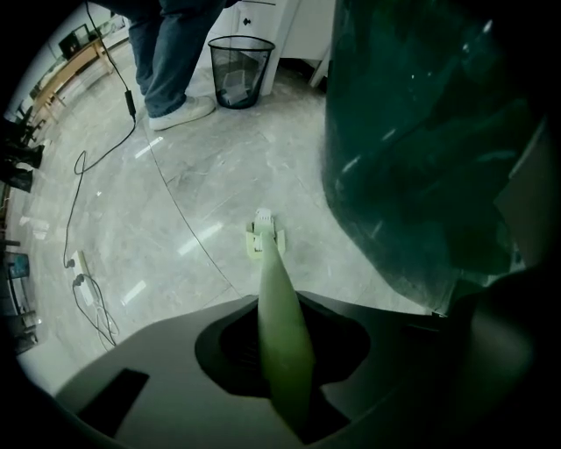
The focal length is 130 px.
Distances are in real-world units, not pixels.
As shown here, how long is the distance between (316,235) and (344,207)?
141 millimetres

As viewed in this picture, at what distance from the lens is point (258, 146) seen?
45.6 centimetres

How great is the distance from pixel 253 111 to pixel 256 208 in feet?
1.472

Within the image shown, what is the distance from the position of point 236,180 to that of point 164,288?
43.6 centimetres

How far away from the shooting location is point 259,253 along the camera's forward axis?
12.10 inches

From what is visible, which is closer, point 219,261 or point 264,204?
point 219,261

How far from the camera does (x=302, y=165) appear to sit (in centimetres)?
49.1

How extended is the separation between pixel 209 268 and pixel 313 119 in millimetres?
780

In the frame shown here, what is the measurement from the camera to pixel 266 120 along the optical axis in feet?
1.577

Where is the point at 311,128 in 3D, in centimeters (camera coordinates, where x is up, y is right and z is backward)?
(45.4, 14.5, -53.1)

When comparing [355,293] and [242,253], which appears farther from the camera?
[355,293]

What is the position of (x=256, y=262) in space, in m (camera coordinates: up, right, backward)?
(-0.119, -0.077, -0.408)

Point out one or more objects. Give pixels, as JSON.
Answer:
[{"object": "bathtub", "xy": [421, 159]}, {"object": "handle", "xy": [280, 332]}, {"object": "wire waste bin", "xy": [239, 69]}]

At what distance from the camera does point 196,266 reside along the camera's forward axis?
361mm

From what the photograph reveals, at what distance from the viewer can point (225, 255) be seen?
388mm

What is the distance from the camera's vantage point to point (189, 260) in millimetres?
358

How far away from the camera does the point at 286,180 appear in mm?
466

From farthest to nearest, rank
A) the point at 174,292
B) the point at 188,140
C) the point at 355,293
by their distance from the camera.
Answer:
the point at 355,293
the point at 188,140
the point at 174,292
